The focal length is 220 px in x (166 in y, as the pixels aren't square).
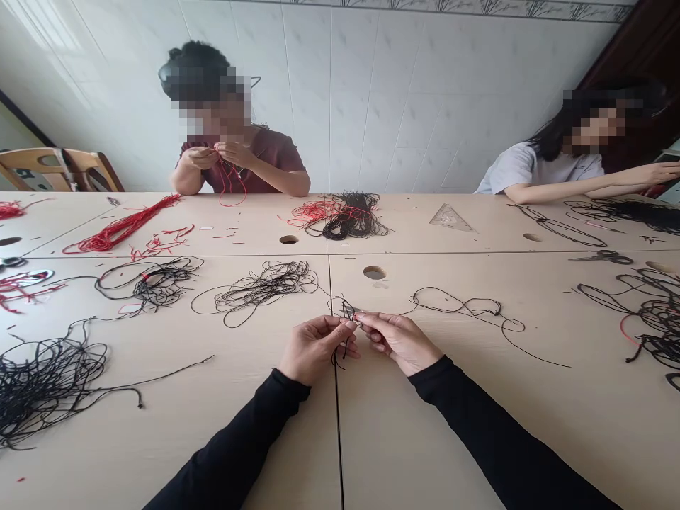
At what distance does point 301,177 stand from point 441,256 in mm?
639

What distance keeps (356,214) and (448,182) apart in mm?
1571

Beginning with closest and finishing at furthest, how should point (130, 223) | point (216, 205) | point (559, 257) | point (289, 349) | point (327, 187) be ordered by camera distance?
point (289, 349) → point (559, 257) → point (130, 223) → point (216, 205) → point (327, 187)

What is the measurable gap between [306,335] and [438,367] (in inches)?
6.46

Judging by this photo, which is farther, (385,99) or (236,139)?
(385,99)

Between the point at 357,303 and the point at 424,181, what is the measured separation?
5.959ft

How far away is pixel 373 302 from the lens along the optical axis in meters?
0.420

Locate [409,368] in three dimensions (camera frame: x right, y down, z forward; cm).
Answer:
(8.7, 18.6, 27.6)

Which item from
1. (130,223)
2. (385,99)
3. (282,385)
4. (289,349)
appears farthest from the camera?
(385,99)

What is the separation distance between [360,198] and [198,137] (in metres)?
0.769

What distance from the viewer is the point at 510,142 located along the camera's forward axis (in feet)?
5.328

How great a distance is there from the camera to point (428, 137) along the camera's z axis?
1.591 m

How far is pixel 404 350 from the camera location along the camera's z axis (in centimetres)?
27.3

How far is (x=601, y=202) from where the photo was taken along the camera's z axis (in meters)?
0.916

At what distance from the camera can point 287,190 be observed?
0.849 meters

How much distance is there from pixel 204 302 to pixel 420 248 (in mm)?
514

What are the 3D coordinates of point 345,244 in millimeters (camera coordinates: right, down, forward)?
(16, -38, 596)

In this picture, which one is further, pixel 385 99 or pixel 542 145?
pixel 385 99

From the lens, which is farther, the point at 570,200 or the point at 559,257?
the point at 570,200

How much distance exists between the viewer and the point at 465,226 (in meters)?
0.704

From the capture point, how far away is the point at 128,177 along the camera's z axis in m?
1.728

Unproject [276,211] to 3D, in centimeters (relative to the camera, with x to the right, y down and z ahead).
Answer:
(-21.6, -19.9, 75.8)

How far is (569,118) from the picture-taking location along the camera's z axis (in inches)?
32.07
